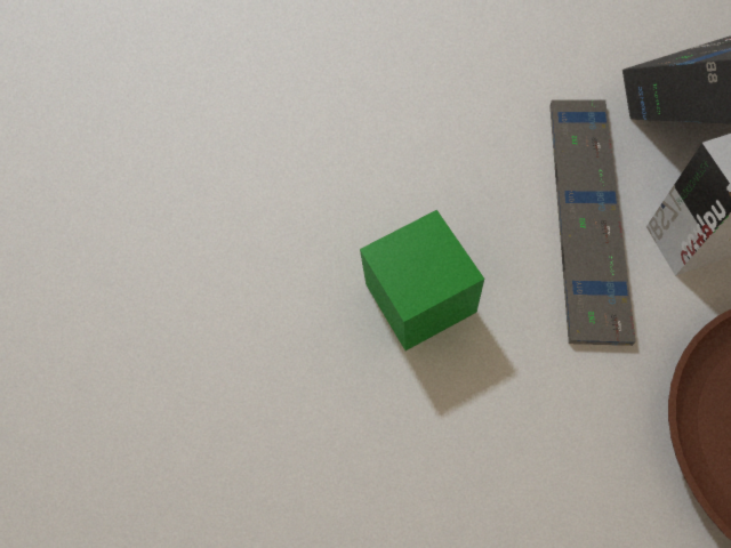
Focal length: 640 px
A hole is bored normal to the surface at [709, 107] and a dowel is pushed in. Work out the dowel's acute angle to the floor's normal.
90 degrees
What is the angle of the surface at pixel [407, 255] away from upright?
90 degrees
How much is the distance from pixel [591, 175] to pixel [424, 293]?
0.14 m
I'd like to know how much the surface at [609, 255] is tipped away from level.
0 degrees
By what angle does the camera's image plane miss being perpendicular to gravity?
25 degrees
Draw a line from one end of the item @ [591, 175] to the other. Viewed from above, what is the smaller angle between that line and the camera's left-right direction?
87 degrees
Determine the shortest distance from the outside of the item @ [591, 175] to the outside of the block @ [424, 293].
0.05 m
